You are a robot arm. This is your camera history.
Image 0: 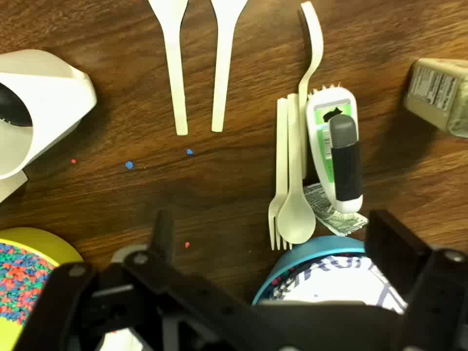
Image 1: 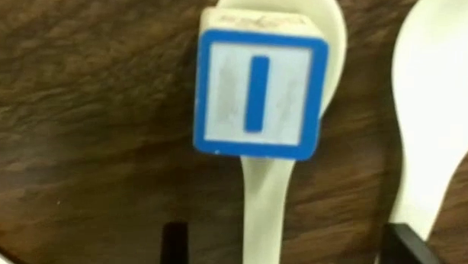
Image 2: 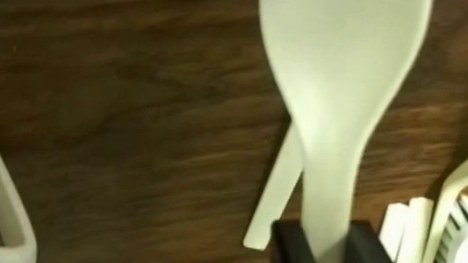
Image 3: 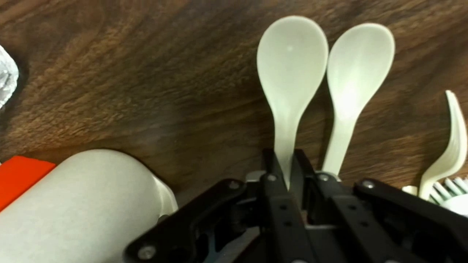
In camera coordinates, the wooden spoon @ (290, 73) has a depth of fourteen centimetres.
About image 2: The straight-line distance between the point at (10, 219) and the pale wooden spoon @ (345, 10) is twelve centimetres.
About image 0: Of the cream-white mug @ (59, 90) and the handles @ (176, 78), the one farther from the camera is the handles.
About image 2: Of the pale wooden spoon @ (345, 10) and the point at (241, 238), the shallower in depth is the pale wooden spoon @ (345, 10).
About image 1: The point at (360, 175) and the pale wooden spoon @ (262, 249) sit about four centimetres from each other.
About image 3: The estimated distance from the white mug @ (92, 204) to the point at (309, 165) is twelve centimetres.
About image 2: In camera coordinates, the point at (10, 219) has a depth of twenty centimetres.
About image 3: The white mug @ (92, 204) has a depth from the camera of fourteen centimetres.
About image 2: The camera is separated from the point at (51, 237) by twenty-seven centimetres.
